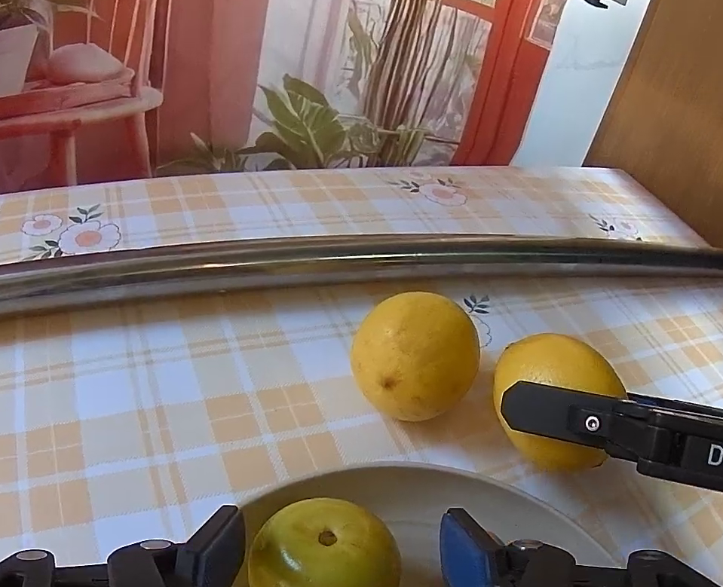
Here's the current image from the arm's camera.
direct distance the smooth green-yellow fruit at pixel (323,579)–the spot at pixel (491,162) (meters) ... 0.74
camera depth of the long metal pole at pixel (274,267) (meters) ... 0.29
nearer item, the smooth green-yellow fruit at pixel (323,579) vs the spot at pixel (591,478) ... smooth green-yellow fruit at pixel (323,579)
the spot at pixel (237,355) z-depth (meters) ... 0.26
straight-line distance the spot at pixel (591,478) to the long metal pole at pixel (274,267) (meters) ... 0.19
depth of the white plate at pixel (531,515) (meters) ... 0.20
